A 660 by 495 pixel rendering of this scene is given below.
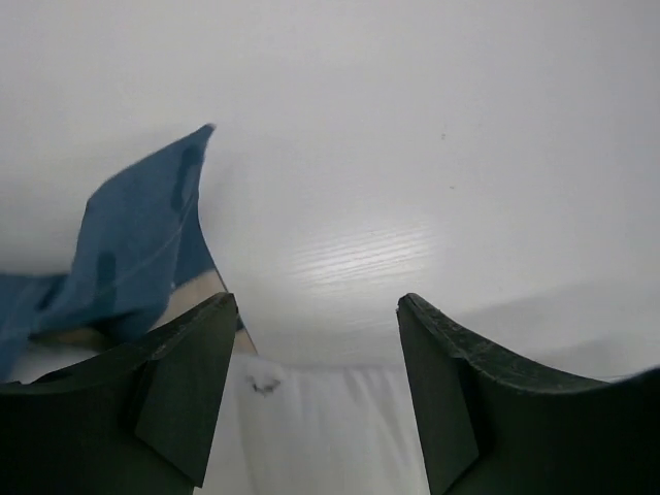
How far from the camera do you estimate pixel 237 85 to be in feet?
1.093

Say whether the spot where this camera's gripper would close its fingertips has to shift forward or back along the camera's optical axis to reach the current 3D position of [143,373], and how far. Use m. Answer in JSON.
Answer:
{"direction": "back", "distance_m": 0.071}

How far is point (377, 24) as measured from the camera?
0.376 metres

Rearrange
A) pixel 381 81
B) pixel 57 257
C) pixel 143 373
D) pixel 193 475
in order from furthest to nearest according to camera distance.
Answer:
pixel 381 81
pixel 57 257
pixel 193 475
pixel 143 373

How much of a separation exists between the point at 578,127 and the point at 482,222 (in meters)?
0.167

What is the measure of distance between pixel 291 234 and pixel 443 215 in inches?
5.61

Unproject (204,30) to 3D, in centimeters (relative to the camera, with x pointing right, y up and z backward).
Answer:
(-10.6, 18.5, -33.2)

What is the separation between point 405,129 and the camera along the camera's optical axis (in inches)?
14.61

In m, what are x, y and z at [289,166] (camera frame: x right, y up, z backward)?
(-0.036, 0.072, -0.335)

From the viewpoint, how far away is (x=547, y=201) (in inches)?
15.86

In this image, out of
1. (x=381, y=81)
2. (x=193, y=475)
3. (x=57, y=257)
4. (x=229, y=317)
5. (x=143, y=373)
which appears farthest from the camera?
(x=381, y=81)

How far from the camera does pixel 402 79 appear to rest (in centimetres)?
37.7

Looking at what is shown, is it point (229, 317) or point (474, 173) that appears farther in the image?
point (474, 173)

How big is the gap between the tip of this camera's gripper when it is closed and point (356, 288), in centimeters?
19.1

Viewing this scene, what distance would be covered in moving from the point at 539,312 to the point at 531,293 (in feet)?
0.067

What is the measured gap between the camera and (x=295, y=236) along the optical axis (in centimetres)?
33.0

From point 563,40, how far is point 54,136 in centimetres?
50.0

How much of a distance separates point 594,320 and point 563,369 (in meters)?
0.063

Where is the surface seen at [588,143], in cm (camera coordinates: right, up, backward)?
(27.4, 11.7, -42.8)

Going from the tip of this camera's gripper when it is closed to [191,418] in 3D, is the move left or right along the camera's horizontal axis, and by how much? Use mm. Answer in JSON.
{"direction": "left", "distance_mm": 31}

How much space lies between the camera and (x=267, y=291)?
32.0 cm

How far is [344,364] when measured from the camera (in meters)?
0.325

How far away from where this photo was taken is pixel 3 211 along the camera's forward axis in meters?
0.277

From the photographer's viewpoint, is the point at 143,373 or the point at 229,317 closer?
the point at 143,373

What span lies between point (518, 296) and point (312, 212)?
21.1 cm

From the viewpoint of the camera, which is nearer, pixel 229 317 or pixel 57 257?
pixel 229 317

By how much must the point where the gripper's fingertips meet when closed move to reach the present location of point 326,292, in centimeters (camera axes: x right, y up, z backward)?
(0.1, -1.6, -18.2)
